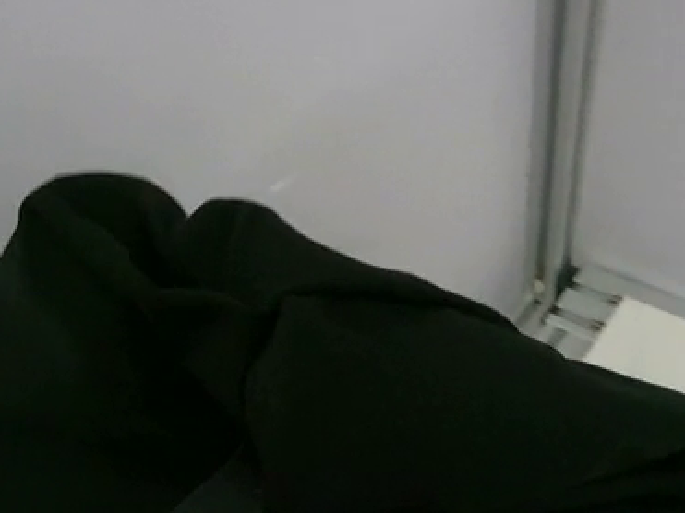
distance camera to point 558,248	58.6 cm
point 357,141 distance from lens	34.2 cm
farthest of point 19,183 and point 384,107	point 384,107
